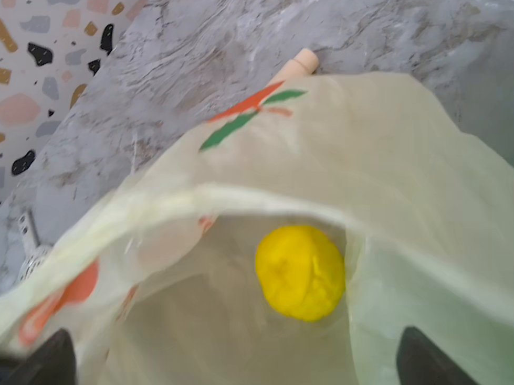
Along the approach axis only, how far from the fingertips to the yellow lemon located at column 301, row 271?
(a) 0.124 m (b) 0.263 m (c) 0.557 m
a
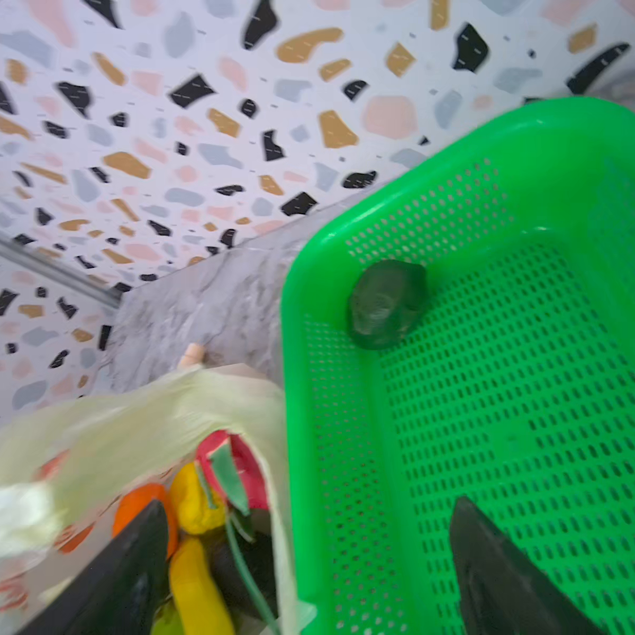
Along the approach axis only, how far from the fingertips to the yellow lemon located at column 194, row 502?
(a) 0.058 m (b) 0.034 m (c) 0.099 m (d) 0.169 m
d
